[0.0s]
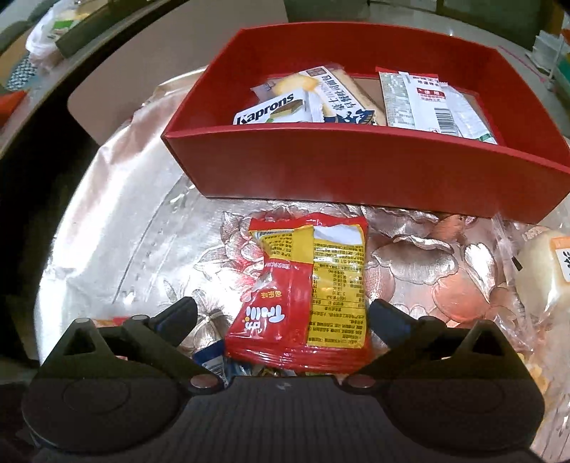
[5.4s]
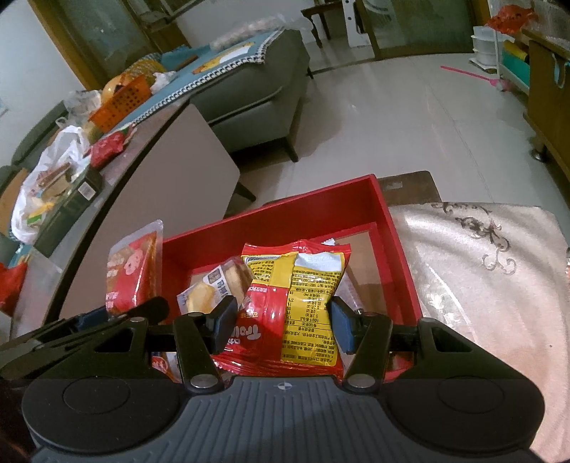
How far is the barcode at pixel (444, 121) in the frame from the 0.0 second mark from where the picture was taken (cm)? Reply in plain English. Approximately 16.0 cm.
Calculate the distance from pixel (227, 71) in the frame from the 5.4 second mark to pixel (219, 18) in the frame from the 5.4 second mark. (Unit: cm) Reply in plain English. Just about 250.8 cm.
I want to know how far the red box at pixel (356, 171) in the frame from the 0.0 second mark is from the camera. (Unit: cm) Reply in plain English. I'd estimate 14.4 cm.
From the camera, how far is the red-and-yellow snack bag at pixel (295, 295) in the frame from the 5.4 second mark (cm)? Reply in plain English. The red-and-yellow snack bag at pixel (295, 295) in the frame from the 5.4 second mark sits about 13.2 cm away.
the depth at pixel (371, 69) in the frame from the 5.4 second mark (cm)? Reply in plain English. Depth: 119.5 cm.
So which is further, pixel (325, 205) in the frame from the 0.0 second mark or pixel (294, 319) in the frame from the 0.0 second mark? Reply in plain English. Pixel (325, 205) in the frame from the 0.0 second mark is the more distant one.
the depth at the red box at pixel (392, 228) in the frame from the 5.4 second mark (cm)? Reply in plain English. 19.7 cm from the camera.
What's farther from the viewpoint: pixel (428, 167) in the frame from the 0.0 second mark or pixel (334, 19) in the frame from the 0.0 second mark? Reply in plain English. Pixel (334, 19) in the frame from the 0.0 second mark is further.
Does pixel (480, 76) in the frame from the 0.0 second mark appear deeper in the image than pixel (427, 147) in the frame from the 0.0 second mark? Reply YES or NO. YES
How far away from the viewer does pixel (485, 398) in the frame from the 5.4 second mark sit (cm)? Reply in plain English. Close to 4.0 cm.
